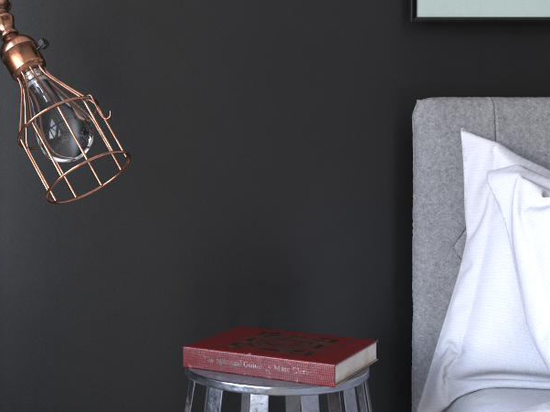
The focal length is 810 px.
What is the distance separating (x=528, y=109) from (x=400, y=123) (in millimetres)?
345

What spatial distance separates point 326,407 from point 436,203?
2.22 feet

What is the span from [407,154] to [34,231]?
110cm

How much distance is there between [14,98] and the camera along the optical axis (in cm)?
227

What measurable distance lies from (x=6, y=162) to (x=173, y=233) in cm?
52

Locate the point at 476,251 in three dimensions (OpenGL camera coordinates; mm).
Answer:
(511, -116, -2127)

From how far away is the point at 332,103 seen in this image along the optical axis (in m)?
2.36

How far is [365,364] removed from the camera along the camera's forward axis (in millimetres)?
1782

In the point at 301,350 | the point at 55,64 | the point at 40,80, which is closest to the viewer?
the point at 40,80

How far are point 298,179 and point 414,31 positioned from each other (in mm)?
541

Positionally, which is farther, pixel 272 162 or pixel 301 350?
pixel 272 162

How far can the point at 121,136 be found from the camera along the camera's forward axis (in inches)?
90.8

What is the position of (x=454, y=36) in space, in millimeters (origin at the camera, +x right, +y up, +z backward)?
(514, 490, -2384)

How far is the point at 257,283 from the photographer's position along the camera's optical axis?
2.36 meters

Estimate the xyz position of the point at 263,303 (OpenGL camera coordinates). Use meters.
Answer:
(-0.03, -0.28, -2.36)

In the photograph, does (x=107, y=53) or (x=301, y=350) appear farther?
(x=107, y=53)

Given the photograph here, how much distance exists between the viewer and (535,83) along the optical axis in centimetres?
241

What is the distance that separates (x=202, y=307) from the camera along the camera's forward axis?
7.70ft

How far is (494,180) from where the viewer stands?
6.83 ft

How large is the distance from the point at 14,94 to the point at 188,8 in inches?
22.1

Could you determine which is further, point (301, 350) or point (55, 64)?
point (55, 64)

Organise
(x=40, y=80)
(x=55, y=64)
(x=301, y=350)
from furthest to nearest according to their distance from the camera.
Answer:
(x=55, y=64) → (x=301, y=350) → (x=40, y=80)

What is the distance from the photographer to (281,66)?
234 centimetres
